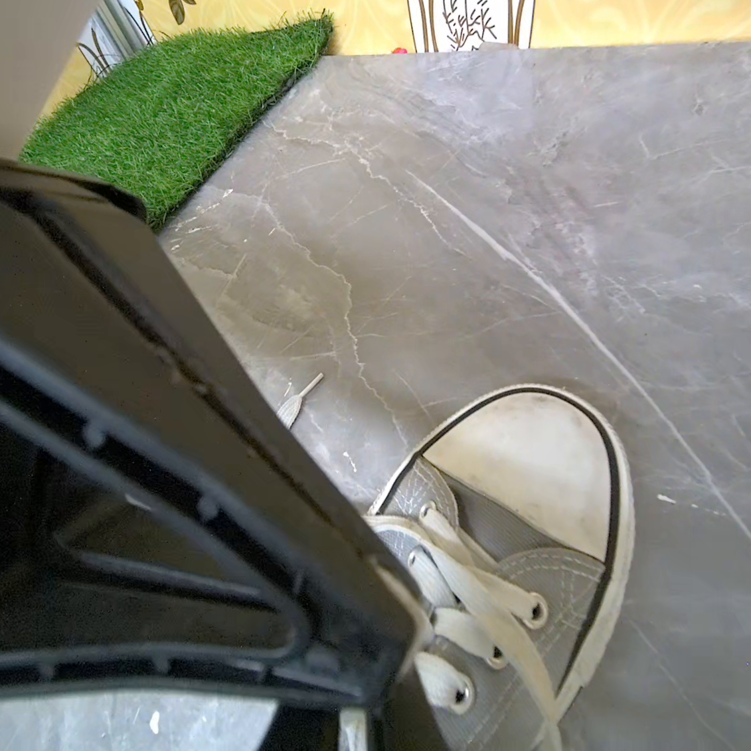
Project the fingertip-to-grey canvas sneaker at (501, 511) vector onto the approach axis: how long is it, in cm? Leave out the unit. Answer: 5.6
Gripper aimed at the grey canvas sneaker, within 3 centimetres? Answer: nope
